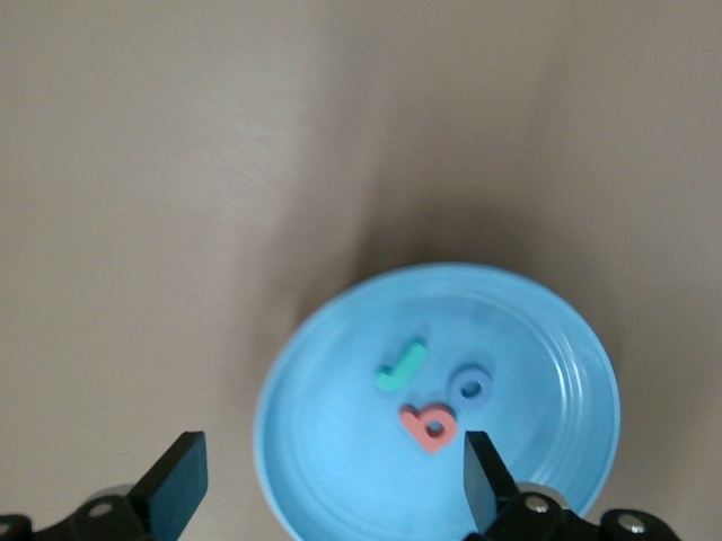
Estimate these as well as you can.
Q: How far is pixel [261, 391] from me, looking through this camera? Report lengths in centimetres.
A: ~24.6 centimetres
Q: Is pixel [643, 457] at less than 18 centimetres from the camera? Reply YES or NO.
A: NO
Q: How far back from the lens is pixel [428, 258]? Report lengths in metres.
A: ~0.234 metres
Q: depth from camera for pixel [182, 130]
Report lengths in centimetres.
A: ~21.4 centimetres
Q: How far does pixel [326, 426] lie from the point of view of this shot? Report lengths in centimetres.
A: ~24.7 centimetres
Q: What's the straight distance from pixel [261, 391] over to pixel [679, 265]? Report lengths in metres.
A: ~0.245 metres
